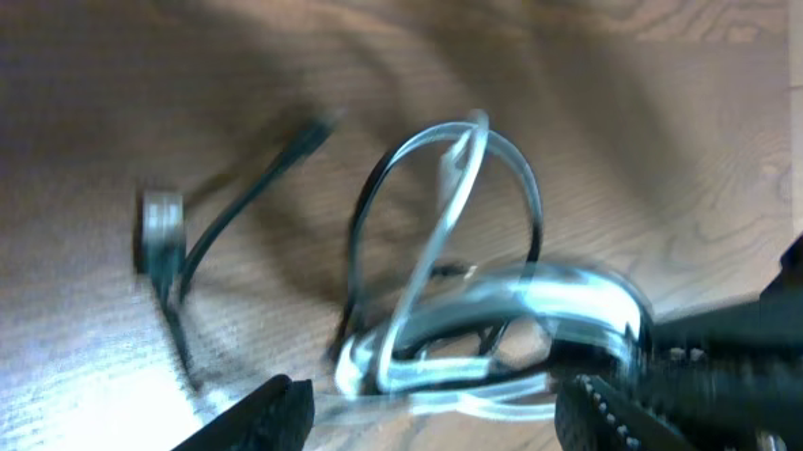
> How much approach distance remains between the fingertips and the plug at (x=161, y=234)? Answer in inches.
2.8
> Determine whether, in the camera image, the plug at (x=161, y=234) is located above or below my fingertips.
above
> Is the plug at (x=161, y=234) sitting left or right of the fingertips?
left
